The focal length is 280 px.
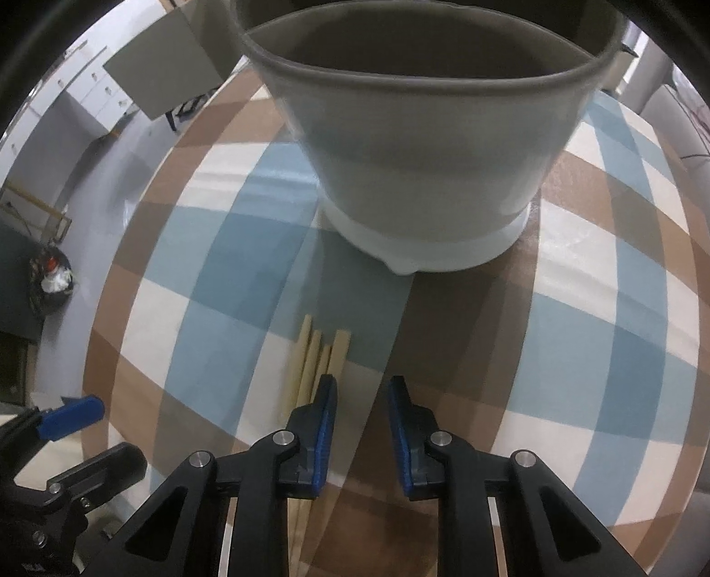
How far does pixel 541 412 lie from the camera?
0.353ft

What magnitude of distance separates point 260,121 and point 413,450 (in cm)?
24.8

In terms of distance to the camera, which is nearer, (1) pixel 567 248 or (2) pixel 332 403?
(2) pixel 332 403

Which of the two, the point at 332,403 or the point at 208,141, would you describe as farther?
the point at 208,141

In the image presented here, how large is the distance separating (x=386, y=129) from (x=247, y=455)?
0.299ft

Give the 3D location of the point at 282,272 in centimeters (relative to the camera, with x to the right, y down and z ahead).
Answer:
(-4.0, -0.9, 15.1)

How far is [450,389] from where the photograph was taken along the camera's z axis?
0.120 m

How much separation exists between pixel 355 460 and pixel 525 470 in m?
0.085

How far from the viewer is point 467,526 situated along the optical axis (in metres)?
0.040

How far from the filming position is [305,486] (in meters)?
0.059

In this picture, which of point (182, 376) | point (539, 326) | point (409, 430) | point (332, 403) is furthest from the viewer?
point (182, 376)

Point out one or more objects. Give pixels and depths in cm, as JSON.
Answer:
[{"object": "chopsticks", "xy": [315, 359], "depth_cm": 13.3}, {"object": "checked tablecloth", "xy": [583, 340], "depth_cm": 11.3}, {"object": "holder", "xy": [424, 145], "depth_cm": 5.6}]

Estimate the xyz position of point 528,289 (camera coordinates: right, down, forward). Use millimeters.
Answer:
(90, -1, 127)

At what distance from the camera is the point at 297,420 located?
8.5cm

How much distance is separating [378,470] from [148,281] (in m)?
0.200

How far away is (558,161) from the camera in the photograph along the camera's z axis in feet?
0.480

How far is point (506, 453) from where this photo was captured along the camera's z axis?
105 millimetres

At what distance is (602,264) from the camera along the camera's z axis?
12.2 cm
